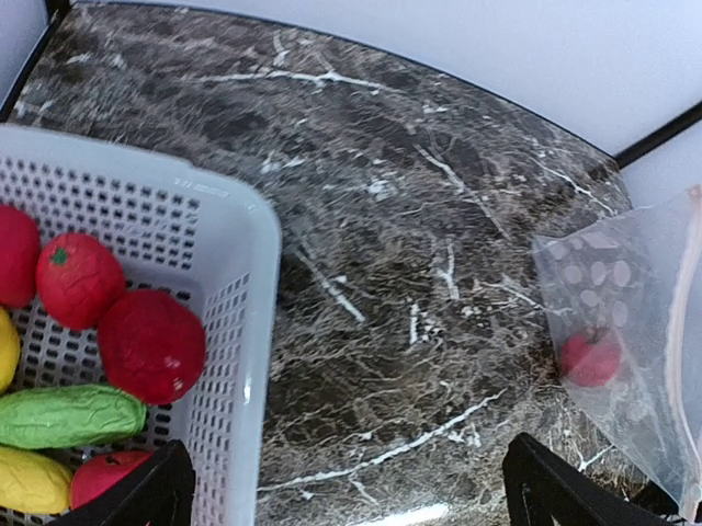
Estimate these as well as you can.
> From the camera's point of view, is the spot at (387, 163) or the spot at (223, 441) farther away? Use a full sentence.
Of the spot at (223, 441) and the spot at (387, 163), the one with the larger depth is the spot at (387, 163).
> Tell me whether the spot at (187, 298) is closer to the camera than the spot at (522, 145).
yes
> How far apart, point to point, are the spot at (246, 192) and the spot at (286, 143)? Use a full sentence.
distance from the spot at (246, 192) to the spot at (286, 143) is roughly 6.7 in
